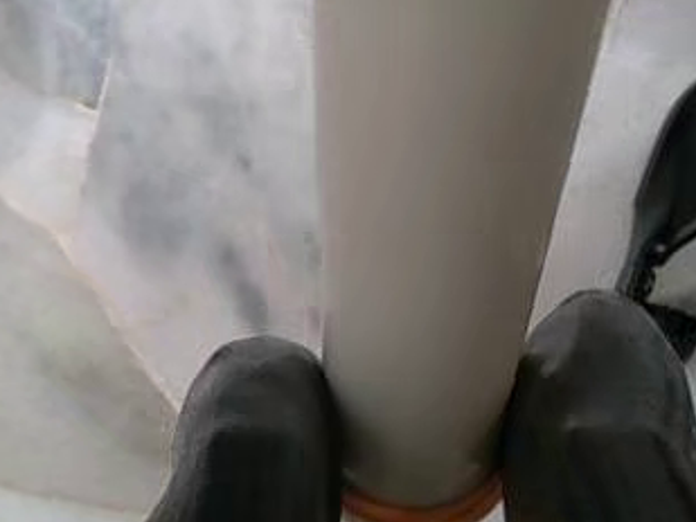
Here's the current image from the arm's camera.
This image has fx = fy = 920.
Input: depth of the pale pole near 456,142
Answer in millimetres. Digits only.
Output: 71
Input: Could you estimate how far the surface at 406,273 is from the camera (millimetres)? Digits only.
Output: 79
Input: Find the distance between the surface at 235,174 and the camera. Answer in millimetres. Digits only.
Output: 640
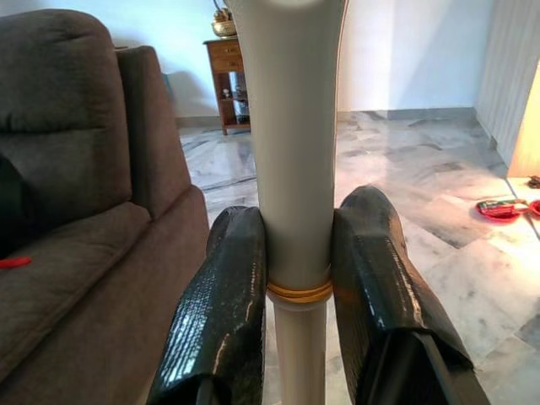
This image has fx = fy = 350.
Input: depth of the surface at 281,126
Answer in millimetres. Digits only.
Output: 76
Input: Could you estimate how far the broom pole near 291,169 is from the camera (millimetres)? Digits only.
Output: 82
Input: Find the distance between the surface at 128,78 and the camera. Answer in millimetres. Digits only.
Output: 811
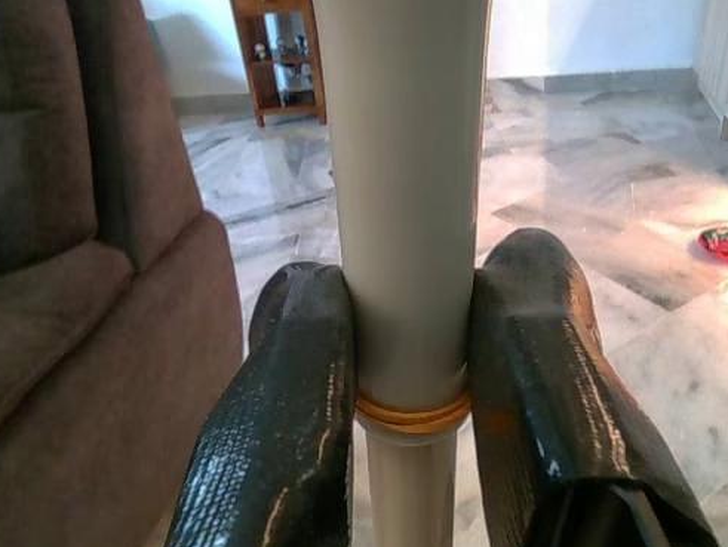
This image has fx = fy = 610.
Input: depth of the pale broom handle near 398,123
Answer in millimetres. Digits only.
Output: 72
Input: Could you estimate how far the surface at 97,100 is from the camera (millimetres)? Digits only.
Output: 817
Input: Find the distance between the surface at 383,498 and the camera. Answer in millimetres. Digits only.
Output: 117
